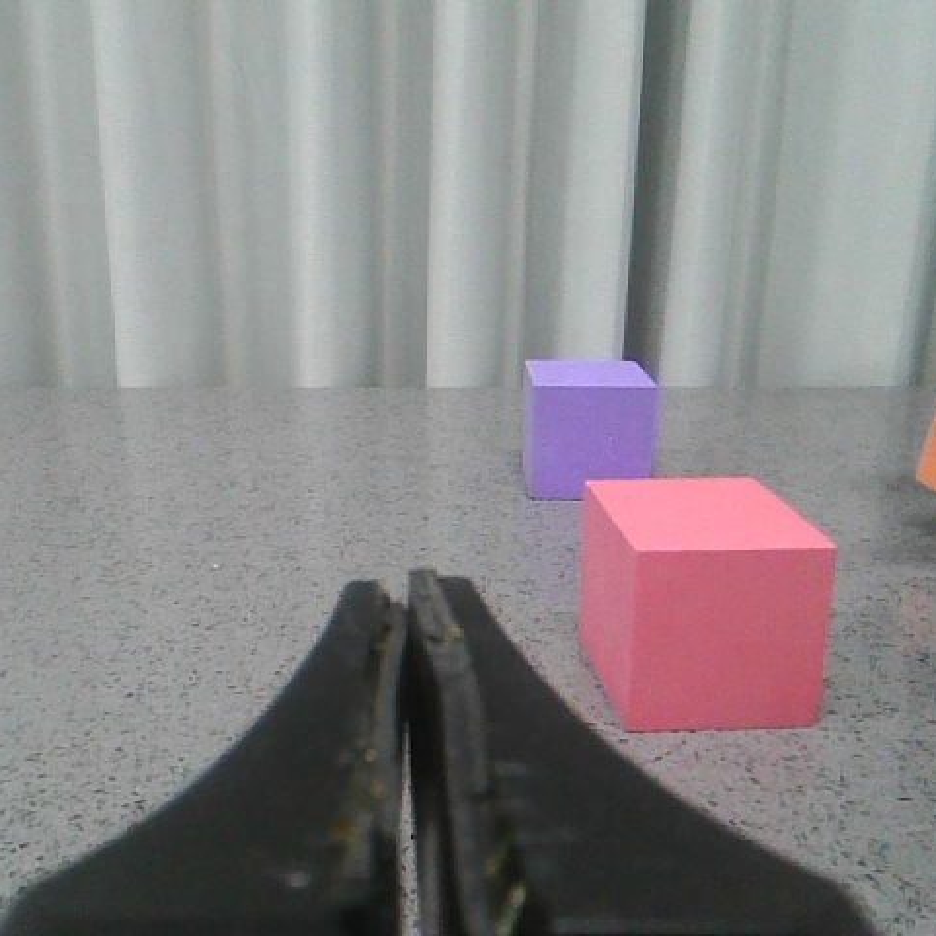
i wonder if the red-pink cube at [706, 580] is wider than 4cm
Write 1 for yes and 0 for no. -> 1
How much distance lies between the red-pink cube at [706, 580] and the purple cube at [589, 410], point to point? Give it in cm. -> 19.9
